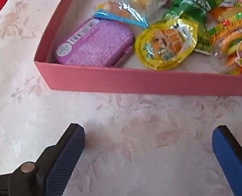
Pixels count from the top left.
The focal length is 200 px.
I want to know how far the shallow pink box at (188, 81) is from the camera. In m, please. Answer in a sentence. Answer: Measured from the camera, the shallow pink box at (188, 81) is 0.117 meters away.
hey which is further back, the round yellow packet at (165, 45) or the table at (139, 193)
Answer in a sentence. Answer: Of the round yellow packet at (165, 45) and the table at (139, 193), the one with the larger depth is the round yellow packet.
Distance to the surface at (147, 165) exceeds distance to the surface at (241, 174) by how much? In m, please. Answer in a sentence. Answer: Compared with the surface at (241, 174), the surface at (147, 165) is farther from the lens by 0.047 meters.
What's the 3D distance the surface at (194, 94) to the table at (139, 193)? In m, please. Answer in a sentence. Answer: The table at (139, 193) lies at a distance from the surface at (194, 94) of about 0.076 meters.
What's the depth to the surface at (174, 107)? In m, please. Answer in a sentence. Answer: Measured from the camera, the surface at (174, 107) is 0.133 meters away.
